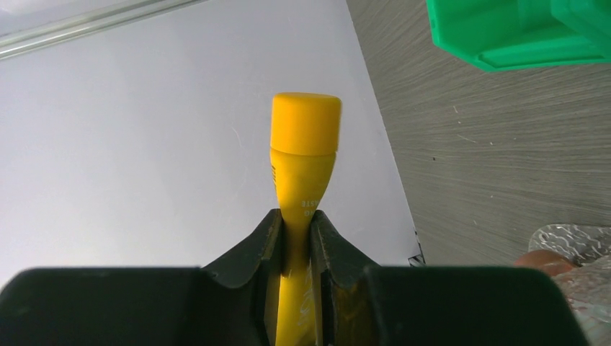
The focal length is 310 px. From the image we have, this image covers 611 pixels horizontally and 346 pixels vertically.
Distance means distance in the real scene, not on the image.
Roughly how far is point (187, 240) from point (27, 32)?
1.670ft

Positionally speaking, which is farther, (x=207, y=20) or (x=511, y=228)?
(x=207, y=20)

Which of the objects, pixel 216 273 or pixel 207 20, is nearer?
pixel 216 273

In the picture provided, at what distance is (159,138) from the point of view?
2.174ft

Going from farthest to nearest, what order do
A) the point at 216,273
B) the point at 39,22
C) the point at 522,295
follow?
the point at 39,22, the point at 216,273, the point at 522,295

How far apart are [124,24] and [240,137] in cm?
32.6

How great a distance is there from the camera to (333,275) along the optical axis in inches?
2.78

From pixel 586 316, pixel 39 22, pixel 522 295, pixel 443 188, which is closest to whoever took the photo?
pixel 522 295

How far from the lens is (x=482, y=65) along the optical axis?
0.908 feet

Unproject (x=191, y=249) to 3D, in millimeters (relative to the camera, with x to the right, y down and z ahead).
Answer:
(-245, 160, 691)

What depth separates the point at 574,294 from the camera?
0.221m

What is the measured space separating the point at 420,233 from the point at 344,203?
178mm

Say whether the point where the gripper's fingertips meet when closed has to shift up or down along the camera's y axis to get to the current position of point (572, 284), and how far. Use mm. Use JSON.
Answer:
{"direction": "down", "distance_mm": 63}

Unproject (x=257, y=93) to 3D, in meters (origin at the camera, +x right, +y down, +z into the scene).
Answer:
(-0.096, -0.183, 0.682)

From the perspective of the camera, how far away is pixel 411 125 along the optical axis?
20.81 inches

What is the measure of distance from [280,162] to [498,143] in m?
0.321

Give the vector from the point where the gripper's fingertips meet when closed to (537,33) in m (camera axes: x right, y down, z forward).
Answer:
(0.187, -0.130, 0.091)

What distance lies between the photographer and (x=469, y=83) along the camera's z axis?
0.359 metres

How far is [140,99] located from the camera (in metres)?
0.651

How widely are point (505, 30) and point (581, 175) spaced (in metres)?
0.141

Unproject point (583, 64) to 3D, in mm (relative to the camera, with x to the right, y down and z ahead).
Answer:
(214, -85, 234)

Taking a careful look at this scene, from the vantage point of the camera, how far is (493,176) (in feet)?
1.225

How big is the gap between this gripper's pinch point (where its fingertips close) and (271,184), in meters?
0.557

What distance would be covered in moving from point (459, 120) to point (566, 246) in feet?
0.591

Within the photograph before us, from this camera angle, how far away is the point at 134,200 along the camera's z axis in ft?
2.187

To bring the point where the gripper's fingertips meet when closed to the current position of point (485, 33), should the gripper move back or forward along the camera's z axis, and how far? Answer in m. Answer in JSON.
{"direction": "forward", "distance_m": 0.116}

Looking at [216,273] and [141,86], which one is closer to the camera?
[216,273]
